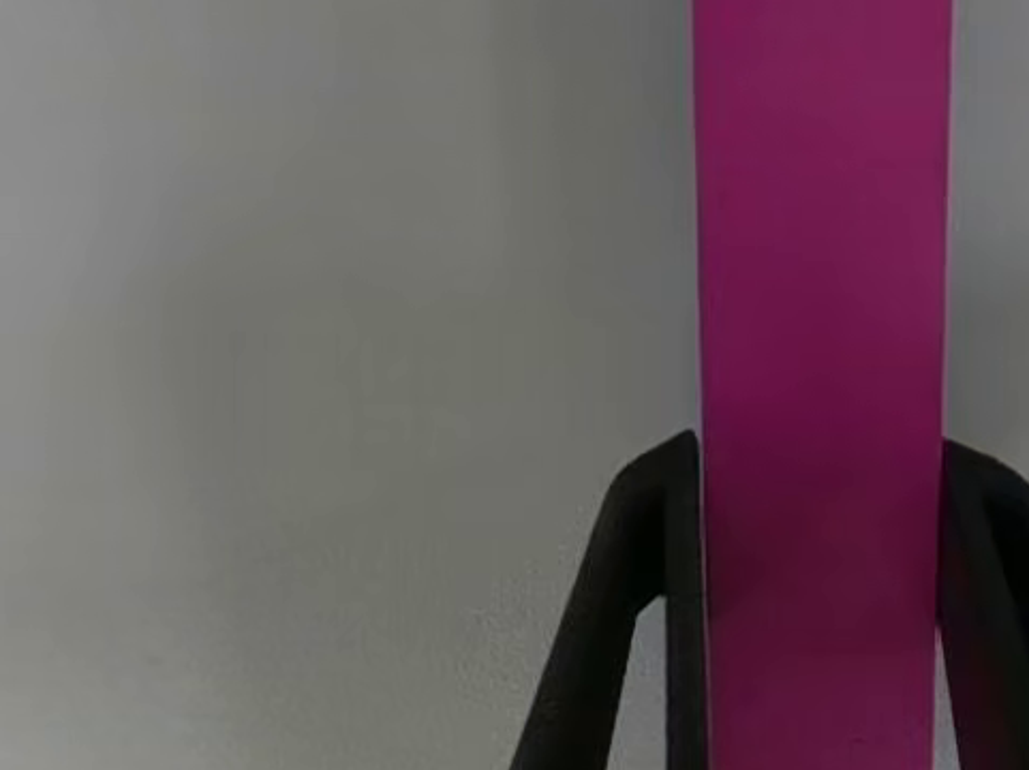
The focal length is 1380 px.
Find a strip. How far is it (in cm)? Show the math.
Location: (820, 321)
Edge pixels: (702, 474), (942, 474)
Apparent span = 942 - 702 = 240 px
Real span ≈ 1.9 cm
Depth = focal length * real span / apparent span = 1380 * 1.9 / 240 = 10.9 cm
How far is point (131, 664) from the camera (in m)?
0.140
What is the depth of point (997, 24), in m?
0.121
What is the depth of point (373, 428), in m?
0.133
